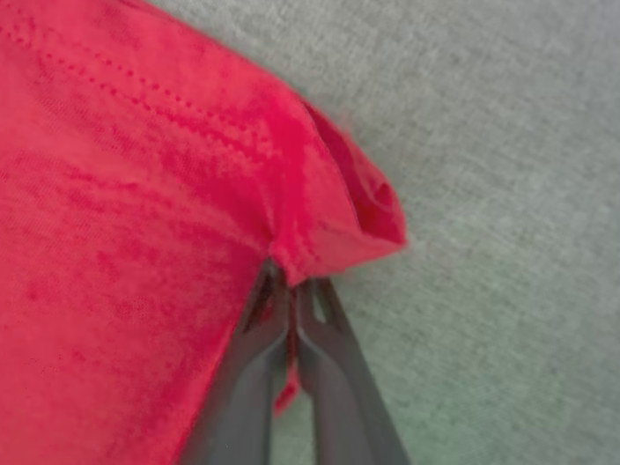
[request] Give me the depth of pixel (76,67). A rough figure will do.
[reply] about 91 mm
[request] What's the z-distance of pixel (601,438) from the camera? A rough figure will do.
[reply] about 102 mm
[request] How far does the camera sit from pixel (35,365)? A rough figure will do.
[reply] about 95 mm
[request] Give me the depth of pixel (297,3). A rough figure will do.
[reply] about 86 mm
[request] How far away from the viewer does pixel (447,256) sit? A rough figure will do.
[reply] about 93 mm
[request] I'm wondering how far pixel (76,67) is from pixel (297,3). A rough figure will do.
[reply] about 49 mm
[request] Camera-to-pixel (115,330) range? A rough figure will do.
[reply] about 96 mm
